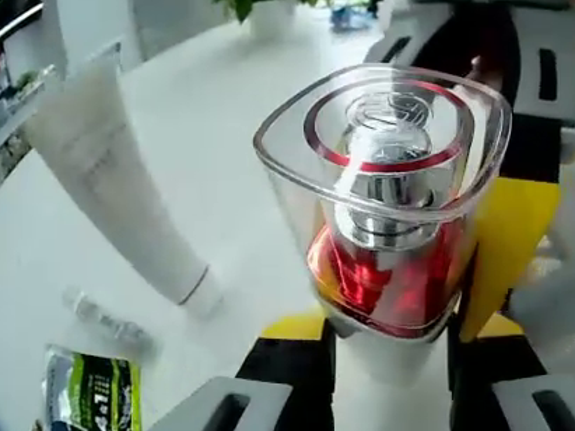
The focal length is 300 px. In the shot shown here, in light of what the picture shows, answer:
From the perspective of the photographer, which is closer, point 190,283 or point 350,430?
point 350,430

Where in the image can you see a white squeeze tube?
(114, 184)

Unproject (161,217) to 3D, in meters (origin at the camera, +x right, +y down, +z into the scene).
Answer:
(-0.077, 0.003, 0.167)

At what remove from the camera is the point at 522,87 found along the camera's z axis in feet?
0.21

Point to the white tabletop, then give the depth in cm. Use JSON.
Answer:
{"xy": [225, 135], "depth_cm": 40.7}

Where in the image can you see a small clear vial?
(107, 323)

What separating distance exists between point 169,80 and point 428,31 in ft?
2.44

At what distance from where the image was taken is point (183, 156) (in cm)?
39.2

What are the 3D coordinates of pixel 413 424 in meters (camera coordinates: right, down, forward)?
(0.063, 0.130, 0.136)

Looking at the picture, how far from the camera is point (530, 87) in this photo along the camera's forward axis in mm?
62

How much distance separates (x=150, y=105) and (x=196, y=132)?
0.24 meters

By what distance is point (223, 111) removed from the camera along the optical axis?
46.5 cm

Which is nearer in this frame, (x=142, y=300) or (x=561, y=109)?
(x=561, y=109)

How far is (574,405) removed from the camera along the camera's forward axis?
1.24 inches

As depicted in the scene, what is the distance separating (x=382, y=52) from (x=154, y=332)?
25.4 cm

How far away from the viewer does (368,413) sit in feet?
0.49

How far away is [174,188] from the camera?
345 mm

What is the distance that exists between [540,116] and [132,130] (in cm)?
17.8

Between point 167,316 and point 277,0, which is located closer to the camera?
point 167,316

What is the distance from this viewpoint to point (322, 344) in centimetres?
9.0
